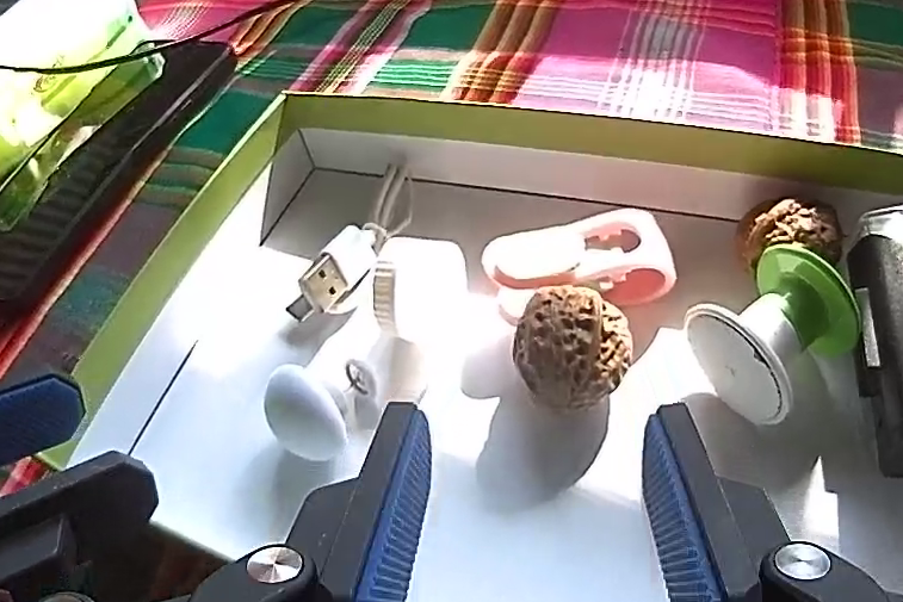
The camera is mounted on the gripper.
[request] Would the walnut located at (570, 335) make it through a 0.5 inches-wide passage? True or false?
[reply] False.
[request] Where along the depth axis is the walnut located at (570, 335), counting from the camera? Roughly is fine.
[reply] Around 7 inches.
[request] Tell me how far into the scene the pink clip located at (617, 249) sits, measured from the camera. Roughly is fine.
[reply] Around 8 inches.
